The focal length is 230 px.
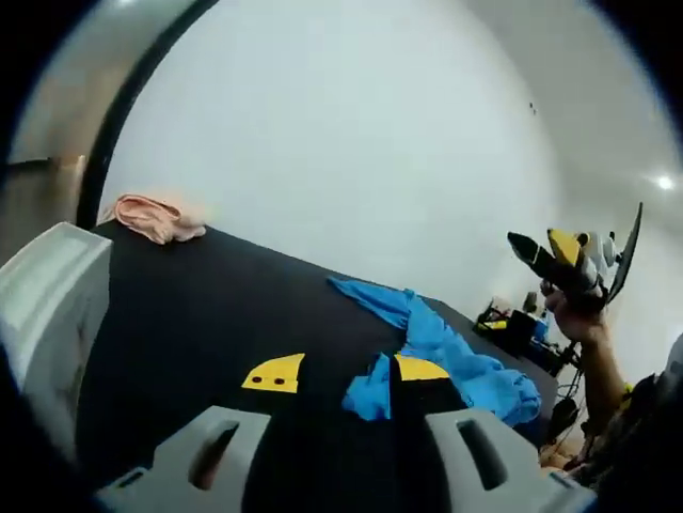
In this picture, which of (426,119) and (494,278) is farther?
(494,278)

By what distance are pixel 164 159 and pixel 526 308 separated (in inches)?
110.55

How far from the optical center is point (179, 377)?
0.116 m

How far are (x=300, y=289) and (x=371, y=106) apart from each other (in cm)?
56.1

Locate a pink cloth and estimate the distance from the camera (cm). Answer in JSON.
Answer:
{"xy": [157, 218], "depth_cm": 26.5}

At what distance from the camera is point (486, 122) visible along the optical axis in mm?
772

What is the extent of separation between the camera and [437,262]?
896 mm

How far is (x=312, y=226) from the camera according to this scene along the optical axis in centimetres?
63.1

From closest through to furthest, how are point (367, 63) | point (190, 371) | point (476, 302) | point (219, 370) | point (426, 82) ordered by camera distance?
point (190, 371), point (219, 370), point (367, 63), point (426, 82), point (476, 302)

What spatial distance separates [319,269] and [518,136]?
1373 millimetres

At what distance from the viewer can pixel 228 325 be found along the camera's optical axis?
213 millimetres

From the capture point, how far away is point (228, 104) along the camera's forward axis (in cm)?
41.9

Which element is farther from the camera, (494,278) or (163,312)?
(494,278)

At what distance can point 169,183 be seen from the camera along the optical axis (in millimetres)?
423

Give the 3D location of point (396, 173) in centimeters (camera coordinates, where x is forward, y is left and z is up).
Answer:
(68.0, -16.3, 26.9)

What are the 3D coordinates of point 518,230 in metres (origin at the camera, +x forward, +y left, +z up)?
(1.172, -1.144, 0.180)

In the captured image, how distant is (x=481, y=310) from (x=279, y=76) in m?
1.594

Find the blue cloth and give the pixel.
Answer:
[448,358]

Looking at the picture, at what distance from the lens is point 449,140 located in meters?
0.721
